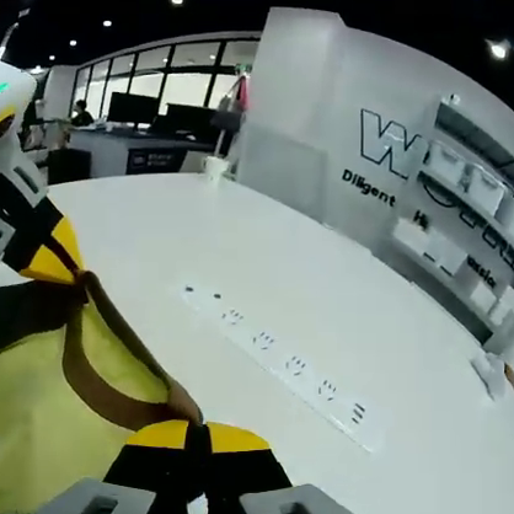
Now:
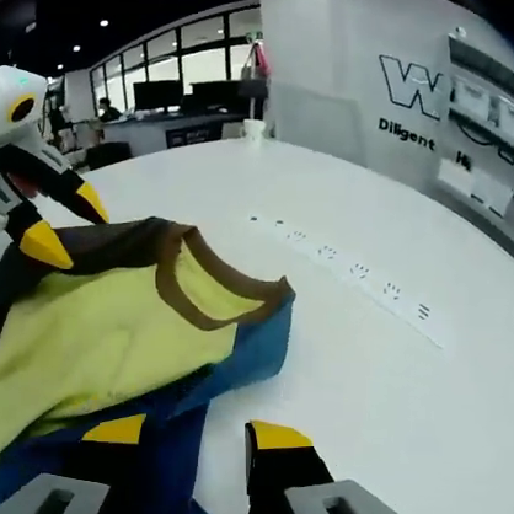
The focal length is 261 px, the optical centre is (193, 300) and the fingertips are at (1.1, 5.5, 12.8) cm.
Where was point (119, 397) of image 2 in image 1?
[30, 501]
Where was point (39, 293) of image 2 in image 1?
out of view
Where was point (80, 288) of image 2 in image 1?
out of view
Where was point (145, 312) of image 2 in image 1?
[55, 402]
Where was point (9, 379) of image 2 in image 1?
out of view
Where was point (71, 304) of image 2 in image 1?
out of view
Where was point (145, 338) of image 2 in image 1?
[54, 435]
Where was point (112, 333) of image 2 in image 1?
[23, 424]
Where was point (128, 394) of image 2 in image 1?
[38, 498]
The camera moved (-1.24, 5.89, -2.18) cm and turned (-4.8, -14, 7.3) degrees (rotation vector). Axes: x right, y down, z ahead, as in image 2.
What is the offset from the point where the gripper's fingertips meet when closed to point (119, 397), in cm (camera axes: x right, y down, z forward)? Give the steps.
In image 1: (30, 501)
Lens distortion: too large to triangulate
Estimated depth ≈ 13.4 cm
Right of the camera ≈ -4.1 cm
Down from the camera ≈ 5.4 cm
Offset = (right, down, depth) - fingertips = (-4.1, 5.4, 13.4) - (1.1, 5.5, 12.8) = (-5.2, -0.1, 0.6) cm
Between the fingers? no
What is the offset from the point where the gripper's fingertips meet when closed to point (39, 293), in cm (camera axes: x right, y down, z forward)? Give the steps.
In image 1: out of view, so can't triangulate
Estimated depth ≈ 20.8 cm
Right of the camera ≈ -14.0 cm
Down from the camera ≈ -0.7 cm
Offset = (right, down, depth) - fingertips = (-14.0, -0.7, 20.8) - (1.1, 5.5, 12.8) = (-15.1, -6.2, 8.0) cm
Between the fingers? no
